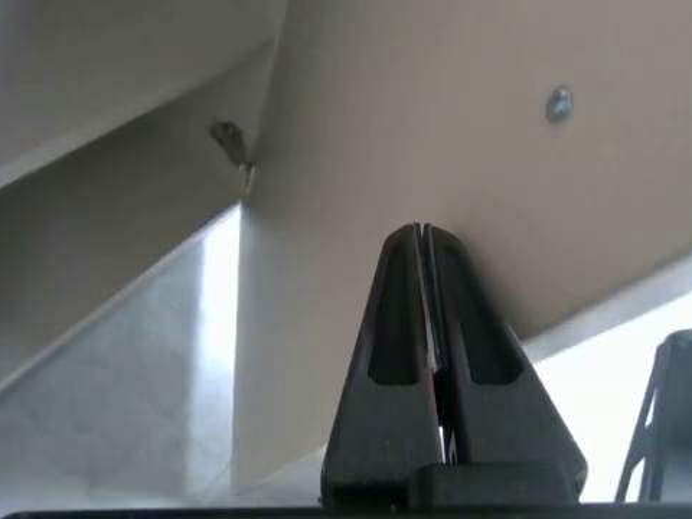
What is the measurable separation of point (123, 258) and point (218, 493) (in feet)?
1.104

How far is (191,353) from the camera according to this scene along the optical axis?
2.336 ft

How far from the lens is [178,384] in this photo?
68.5 centimetres

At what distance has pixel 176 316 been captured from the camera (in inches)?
28.73

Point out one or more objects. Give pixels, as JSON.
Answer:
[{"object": "pale panel", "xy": [620, 160]}]

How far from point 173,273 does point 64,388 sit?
0.214 metres

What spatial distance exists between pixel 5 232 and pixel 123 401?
253mm

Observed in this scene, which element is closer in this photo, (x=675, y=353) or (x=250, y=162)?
(x=675, y=353)

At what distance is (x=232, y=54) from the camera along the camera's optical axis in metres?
0.456

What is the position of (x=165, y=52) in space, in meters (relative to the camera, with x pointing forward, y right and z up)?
(0.419, -0.154, 0.177)

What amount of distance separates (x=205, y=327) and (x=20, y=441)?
0.255 m

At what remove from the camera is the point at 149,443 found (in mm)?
638

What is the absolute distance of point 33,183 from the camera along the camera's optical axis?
2.024 feet

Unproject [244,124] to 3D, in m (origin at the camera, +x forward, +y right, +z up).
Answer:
(0.588, -0.122, 0.164)

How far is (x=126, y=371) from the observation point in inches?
26.43

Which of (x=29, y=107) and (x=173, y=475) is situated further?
(x=173, y=475)

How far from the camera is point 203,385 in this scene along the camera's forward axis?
69.5 centimetres
